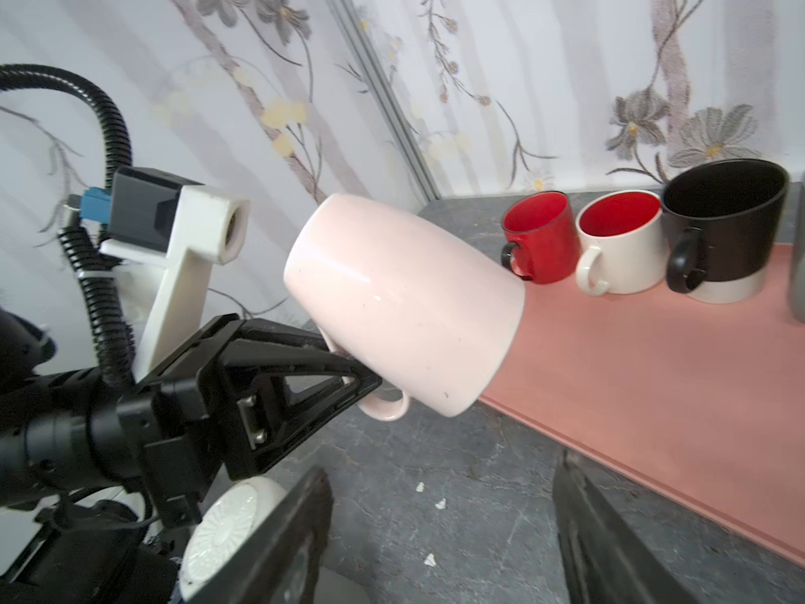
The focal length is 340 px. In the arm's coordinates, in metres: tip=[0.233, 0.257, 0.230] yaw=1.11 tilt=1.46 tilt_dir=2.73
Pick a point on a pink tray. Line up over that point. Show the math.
Pink tray: pixel (750, 411)
Going straight down, the gripper lands: below the image
Gap right in the image ≈ 0.161 m
Gap up in the image ≈ 0.114 m
Image right, in the arm's axes = (cos(yaw), sin(yaw)) = (cos(1.11), sin(1.11)) = (0.445, 0.896)
Image up, in the arm's axes = (-sin(yaw), cos(yaw)) = (-0.896, 0.445)
Move = gap right * image right + gap up * image up = 0.161 * (0.445, 0.896) + 0.114 * (-0.896, 0.445) = (-0.030, 0.195) m
New position = tip + move = (0.233, 0.257) + (-0.030, 0.195) = (0.203, 0.452) m
Length of the move = sqrt((-0.030)^2 + 0.195^2) = 0.197 m
Lined up before moving (within 0.02 m)? 0.197 >= 0.02, so no
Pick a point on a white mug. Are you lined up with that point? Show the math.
White mug: pixel (411, 303)
Going straight down, the gripper lands: below the image
Gap right in the image ≈ -0.005 m
Gap up in the image ≈ 0.068 m
Image right, in the arm's axes = (cos(yaw), sin(yaw)) = (cos(1.11), sin(1.11)) = (0.445, 0.896)
Image up, in the arm's axes = (-sin(yaw), cos(yaw)) = (-0.896, 0.445)
Move = gap right * image right + gap up * image up = -0.005 * (0.445, 0.896) + 0.068 * (-0.896, 0.445) = (-0.063, 0.026) m
New position = tip + move = (0.233, 0.257) + (-0.063, 0.026) = (0.170, 0.283) m
Length of the move = sqrt((-0.063)^2 + 0.026^2) = 0.068 m
Lined up (within 0.02 m)? 0.068 >= 0.02, so no
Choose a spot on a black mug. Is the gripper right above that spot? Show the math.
Black mug: pixel (723, 200)
Going straight down, the gripper lands: below the image
Gap right in the image ≈ 0.238 m
Gap up in the image ≈ 0.260 m
Image right, in the arm's axes = (cos(yaw), sin(yaw)) = (cos(1.11), sin(1.11)) = (0.445, 0.896)
Image up, in the arm's axes = (-sin(yaw), cos(yaw)) = (-0.896, 0.445)
Move = gap right * image right + gap up * image up = 0.238 * (0.445, 0.896) + 0.260 * (-0.896, 0.445) = (-0.127, 0.329) m
New position = tip + move = (0.233, 0.257) + (-0.127, 0.329) = (0.106, 0.586) m
Length of the move = sqrt((-0.127)^2 + 0.329^2) = 0.353 m
Lined up (within 0.02 m)? 0.353 >= 0.02, so no
